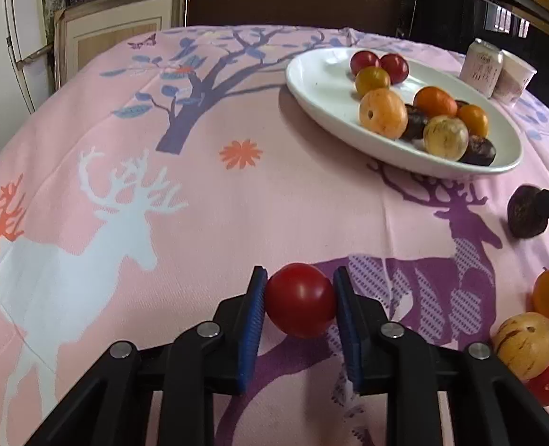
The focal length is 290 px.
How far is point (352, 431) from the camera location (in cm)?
10.3

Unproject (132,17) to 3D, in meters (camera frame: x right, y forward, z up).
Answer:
(-0.580, 0.823, 0.782)

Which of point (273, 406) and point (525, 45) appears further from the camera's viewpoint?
point (525, 45)

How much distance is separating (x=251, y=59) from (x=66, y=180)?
0.28m

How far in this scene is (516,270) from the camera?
0.15m

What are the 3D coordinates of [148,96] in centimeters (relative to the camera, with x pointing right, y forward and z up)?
(-14.4, 28.1, 13.8)

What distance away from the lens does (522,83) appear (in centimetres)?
30.4

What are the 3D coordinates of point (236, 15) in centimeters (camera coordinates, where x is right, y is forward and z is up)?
(-16.0, 89.1, 77.9)

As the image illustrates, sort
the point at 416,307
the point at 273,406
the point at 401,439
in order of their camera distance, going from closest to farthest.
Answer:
the point at 401,439
the point at 273,406
the point at 416,307

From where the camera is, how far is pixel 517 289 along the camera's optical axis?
5.70 inches

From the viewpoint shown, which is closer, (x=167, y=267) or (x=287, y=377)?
(x=287, y=377)

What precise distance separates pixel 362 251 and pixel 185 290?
10.3cm

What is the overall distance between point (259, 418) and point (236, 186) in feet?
0.47

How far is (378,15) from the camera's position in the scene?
86.9 centimetres

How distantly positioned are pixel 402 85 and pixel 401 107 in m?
0.16

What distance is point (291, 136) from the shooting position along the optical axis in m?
0.23

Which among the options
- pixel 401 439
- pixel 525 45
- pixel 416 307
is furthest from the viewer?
pixel 525 45

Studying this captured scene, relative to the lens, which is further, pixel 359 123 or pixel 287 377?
pixel 359 123

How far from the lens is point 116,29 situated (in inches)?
33.25

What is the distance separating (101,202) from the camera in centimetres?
17.8

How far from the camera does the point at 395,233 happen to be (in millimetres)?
175

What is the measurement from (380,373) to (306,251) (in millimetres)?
106

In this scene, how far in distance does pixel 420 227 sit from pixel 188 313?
0.502 ft
